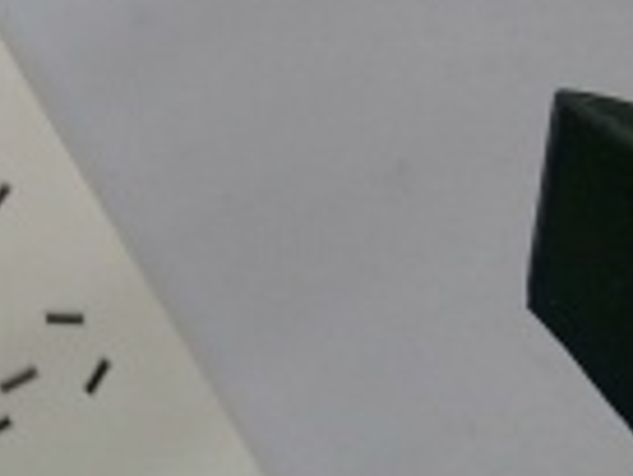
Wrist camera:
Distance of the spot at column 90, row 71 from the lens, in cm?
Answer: 24.5 centimeters
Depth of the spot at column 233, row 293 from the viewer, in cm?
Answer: 23.4 centimeters
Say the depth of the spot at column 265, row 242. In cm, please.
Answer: 24.2 centimeters
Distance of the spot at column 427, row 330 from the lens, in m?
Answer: 0.248 meters
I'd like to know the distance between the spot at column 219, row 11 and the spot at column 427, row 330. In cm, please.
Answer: 9.9 centimeters
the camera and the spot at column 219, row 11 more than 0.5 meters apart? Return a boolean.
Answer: False
